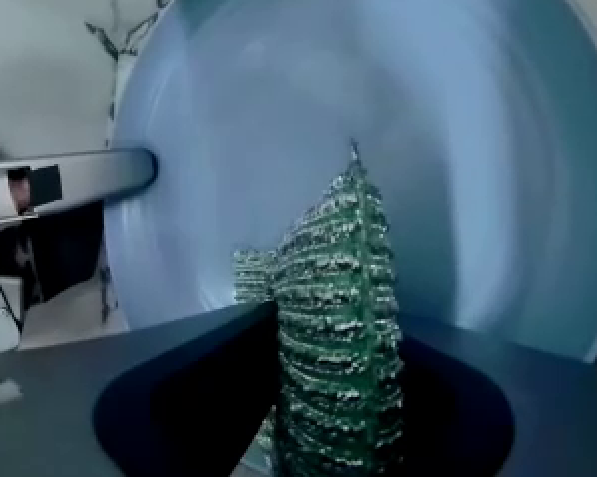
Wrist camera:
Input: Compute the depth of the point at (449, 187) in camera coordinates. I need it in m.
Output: ~0.103 metres.
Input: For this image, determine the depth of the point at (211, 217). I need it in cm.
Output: ~17.8 centimetres.
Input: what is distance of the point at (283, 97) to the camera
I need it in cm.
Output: ~13.7 centimetres.
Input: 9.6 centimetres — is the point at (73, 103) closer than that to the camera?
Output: No.
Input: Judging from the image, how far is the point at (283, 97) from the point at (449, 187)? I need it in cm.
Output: ~8.9 centimetres.
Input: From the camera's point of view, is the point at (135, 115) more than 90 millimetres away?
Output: Yes.
